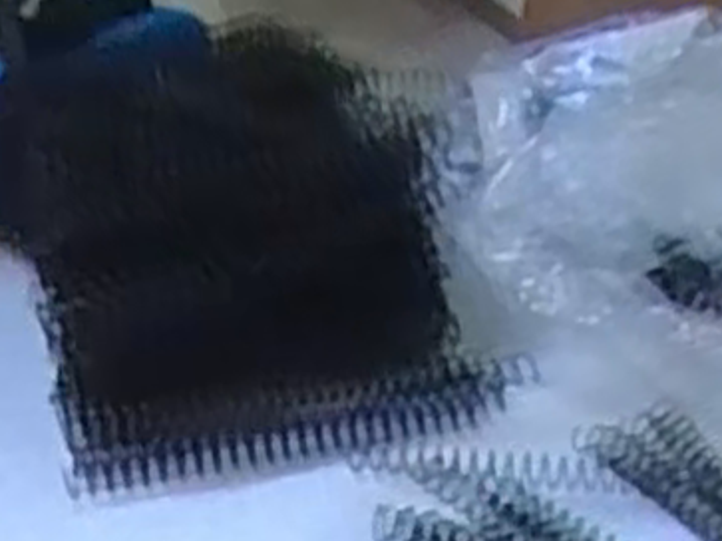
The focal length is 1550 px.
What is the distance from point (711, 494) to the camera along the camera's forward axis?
532 mm

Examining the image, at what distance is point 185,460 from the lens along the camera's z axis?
1.850 ft

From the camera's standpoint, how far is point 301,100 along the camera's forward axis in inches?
26.49

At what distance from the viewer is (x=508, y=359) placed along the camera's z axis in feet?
1.96

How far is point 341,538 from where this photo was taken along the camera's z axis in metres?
0.52

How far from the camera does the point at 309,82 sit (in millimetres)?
687

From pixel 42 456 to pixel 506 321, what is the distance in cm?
18.4

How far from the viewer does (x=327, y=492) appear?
54.9 centimetres

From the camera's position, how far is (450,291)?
62.1cm

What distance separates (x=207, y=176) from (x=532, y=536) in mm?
204

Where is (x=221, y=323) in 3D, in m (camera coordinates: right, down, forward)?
(-0.054, 0.020, 0.606)

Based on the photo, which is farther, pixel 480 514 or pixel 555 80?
pixel 555 80

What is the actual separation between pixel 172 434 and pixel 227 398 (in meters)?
0.03

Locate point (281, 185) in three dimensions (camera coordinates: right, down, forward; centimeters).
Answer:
(-3.2, -3.4, 63.1)

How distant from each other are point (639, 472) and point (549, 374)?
6.6 cm

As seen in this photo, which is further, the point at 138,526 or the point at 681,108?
the point at 681,108

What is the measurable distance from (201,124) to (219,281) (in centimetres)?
6.8

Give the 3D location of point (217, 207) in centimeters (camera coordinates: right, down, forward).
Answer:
(-5.7, -2.5, 62.1)

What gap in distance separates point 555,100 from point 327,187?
10.3 cm

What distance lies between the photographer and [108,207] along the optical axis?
61.0cm
